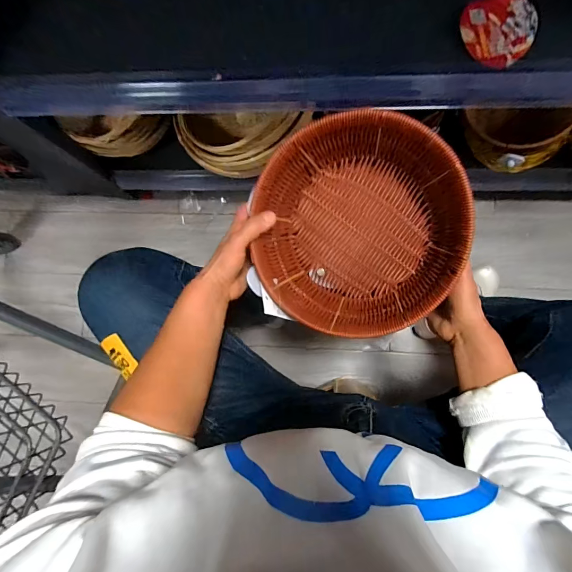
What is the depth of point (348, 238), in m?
0.368
